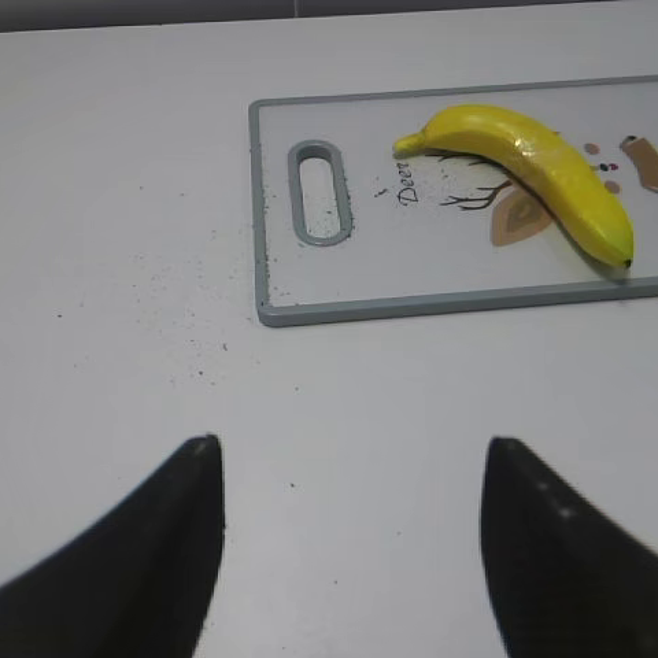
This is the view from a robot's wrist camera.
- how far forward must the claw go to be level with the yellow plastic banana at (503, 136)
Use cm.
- 39 centimeters.
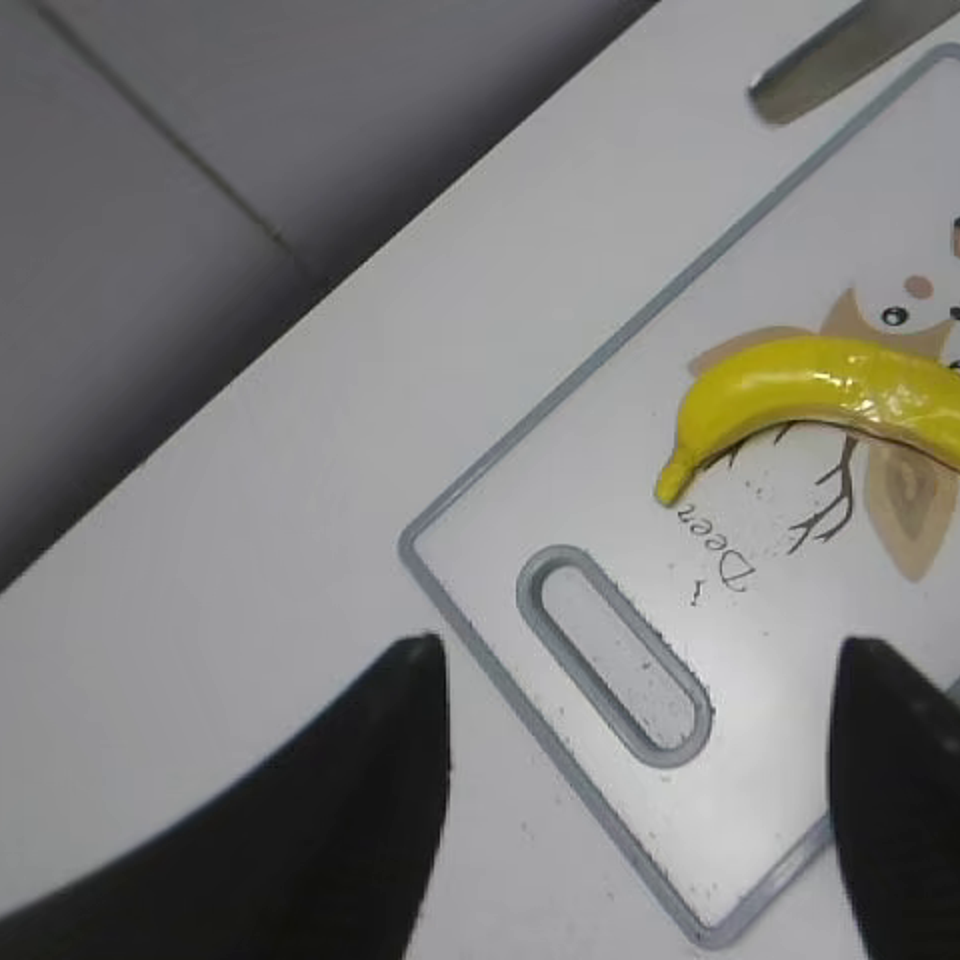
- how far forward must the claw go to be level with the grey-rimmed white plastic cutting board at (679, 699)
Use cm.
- 26 centimeters.
